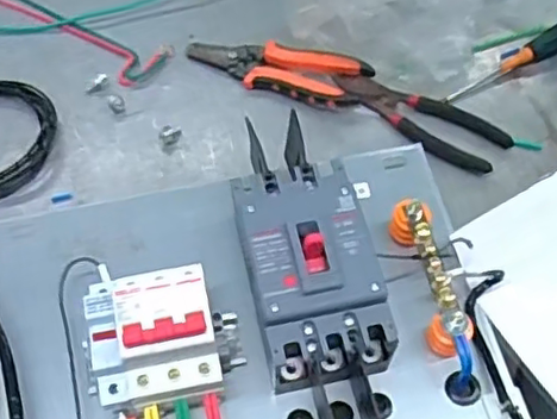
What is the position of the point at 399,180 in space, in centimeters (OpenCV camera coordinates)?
(8.9, -2.1, 54.1)

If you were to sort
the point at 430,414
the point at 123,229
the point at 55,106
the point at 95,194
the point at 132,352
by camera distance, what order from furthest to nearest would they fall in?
the point at 55,106 → the point at 95,194 → the point at 123,229 → the point at 430,414 → the point at 132,352

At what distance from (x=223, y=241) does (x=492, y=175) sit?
0.227 metres

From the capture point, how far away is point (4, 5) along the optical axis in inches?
28.31

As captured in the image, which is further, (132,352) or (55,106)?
(55,106)

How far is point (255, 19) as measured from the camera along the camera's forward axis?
0.701m

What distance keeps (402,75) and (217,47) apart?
0.570ft

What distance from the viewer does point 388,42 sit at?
0.638 m

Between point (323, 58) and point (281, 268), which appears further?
point (323, 58)

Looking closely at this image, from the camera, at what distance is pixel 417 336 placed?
0.483 m

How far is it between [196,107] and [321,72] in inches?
4.46

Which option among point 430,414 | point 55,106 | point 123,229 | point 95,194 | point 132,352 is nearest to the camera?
point 132,352

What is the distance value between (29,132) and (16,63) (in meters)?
0.084

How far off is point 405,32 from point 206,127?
0.616 ft

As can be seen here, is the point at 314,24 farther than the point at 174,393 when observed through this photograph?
Yes

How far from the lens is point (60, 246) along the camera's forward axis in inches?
20.14

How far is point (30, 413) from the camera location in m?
0.464

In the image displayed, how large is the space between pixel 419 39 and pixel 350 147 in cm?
11.2

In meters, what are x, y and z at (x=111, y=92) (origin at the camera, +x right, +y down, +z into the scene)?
(-0.149, -0.104, 0.656)

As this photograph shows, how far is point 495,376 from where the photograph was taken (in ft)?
1.506

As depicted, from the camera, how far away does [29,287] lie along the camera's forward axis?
49.8 centimetres

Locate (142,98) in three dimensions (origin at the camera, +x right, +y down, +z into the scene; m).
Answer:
(-0.119, -0.097, 0.646)

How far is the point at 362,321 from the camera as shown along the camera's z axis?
43.0cm
